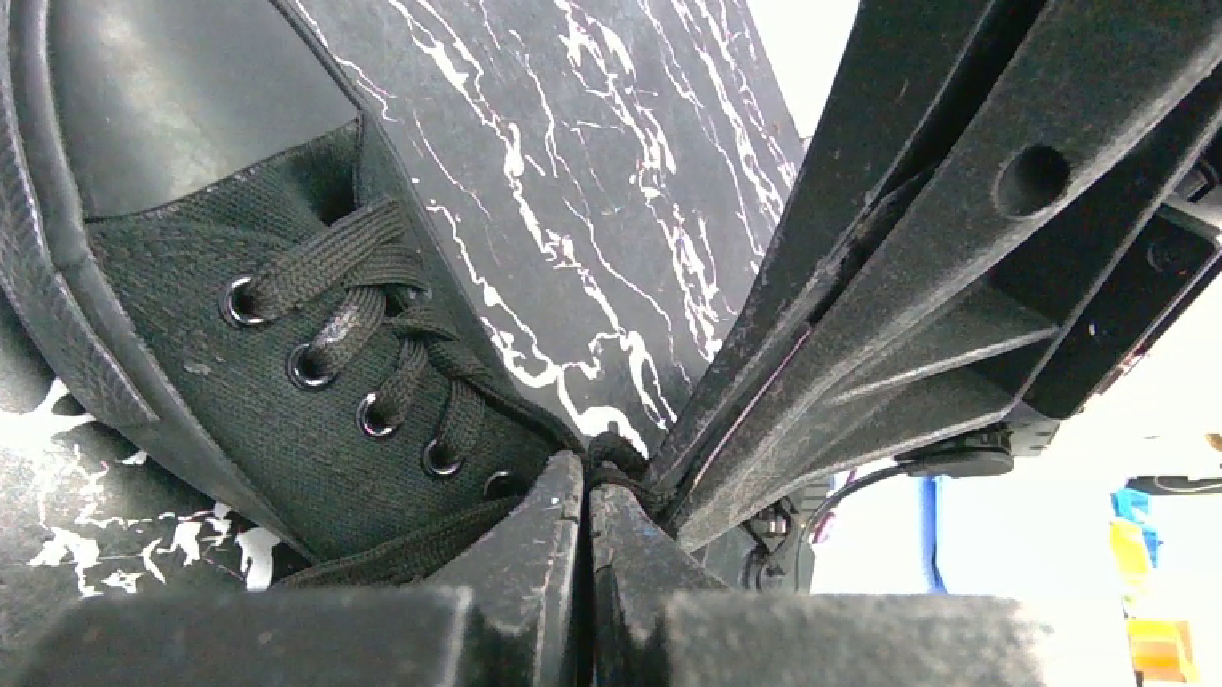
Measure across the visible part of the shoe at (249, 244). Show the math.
Actual size ≈ 8.1 cm
Edges: (53, 368), (395, 153)
Size in pixels = √((395 − 53)² + (368 − 153)²) = 404 px
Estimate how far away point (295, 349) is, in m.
0.128
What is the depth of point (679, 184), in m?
0.370
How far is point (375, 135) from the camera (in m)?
0.153
